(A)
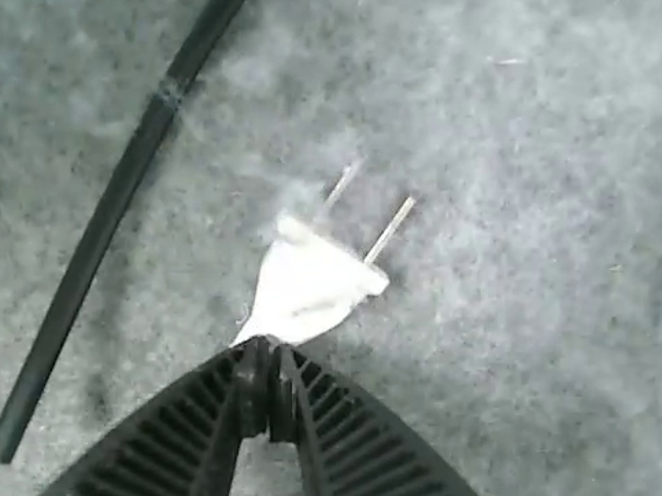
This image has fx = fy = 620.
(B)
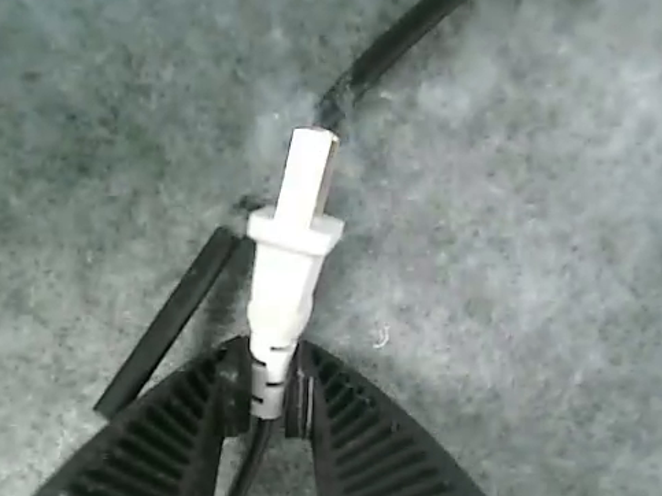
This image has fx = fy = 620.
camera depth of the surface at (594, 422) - 4.8 inches
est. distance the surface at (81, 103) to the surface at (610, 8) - 3.9 inches
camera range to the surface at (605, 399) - 4.8 inches
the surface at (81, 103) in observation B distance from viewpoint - 4.5 inches
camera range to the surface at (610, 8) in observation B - 4.6 inches
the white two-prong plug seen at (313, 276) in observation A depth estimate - 5.0 inches
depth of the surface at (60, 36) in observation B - 4.4 inches
